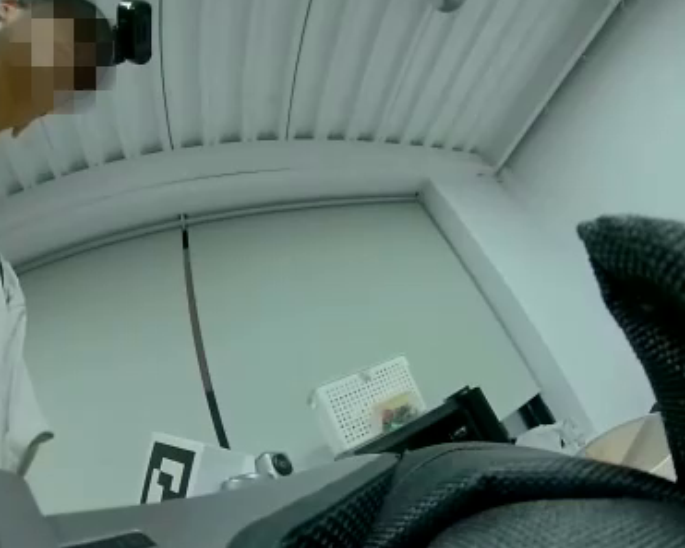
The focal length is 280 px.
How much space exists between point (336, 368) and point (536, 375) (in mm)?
1302

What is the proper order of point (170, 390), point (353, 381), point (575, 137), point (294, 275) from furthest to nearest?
point (575, 137)
point (294, 275)
point (170, 390)
point (353, 381)

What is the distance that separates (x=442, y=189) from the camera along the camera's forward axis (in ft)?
7.136

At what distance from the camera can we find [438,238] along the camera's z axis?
6.926 feet

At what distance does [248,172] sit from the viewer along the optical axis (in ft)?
5.735

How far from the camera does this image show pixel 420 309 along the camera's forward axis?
1663mm

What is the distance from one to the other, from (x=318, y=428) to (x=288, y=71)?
1961 mm

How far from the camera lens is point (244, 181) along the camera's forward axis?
1768 mm

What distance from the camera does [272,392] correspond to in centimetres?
122.6

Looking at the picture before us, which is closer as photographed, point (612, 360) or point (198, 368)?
point (198, 368)

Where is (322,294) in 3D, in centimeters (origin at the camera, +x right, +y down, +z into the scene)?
(-11.7, 11.3, 160.3)

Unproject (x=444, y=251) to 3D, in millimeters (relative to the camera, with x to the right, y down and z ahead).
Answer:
(762, -183, 2031)

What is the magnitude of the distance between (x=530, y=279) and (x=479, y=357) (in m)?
0.751

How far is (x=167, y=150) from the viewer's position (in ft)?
5.518

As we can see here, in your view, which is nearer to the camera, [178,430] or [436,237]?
[178,430]

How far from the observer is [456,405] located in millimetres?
720

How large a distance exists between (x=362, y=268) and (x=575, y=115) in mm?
2335

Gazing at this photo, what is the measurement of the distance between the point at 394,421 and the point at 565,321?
5.373 feet

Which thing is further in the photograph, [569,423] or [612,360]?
[612,360]

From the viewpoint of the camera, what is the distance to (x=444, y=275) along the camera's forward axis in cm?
187.5

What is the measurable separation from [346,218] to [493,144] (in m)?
1.820

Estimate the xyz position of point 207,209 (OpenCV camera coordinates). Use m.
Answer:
(-0.882, -0.429, 1.812)

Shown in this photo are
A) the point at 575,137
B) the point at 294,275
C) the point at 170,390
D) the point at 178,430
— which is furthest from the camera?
the point at 575,137
